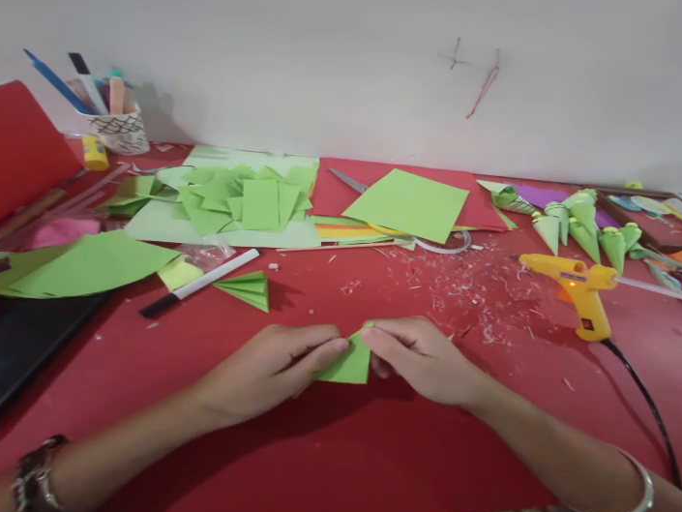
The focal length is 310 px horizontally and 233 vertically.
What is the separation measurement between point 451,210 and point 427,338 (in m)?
0.281

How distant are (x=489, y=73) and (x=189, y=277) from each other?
544 millimetres

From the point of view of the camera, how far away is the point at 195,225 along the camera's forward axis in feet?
1.237

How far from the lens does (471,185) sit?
1.720 feet

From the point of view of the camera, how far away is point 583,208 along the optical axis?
17.44 inches

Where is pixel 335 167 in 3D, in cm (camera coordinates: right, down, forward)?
(-0.9, -21.3, 52.7)

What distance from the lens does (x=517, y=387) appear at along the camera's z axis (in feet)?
0.933

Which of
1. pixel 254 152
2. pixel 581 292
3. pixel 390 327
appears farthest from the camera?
pixel 254 152

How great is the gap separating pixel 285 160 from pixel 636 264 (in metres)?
0.615

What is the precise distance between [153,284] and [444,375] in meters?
0.282

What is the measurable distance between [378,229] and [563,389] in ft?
0.935

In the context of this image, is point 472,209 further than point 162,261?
Yes

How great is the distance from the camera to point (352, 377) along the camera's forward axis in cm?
23.1

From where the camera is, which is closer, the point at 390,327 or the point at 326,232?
the point at 390,327

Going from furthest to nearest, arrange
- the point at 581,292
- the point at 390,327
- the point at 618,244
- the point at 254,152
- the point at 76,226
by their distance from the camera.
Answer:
the point at 254,152 → the point at 618,244 → the point at 76,226 → the point at 581,292 → the point at 390,327

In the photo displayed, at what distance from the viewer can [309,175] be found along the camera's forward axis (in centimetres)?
50.1

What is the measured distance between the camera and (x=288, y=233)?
0.395m

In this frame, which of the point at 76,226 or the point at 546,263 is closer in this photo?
the point at 546,263

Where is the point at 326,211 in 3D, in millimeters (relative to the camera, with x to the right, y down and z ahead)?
(-19, -86, 429)

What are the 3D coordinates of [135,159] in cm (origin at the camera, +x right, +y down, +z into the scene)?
(-31.8, -20.5, 49.3)

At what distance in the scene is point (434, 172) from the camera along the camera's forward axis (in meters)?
0.544

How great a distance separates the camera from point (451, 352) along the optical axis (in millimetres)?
227

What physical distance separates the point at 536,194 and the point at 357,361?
20.97 inches
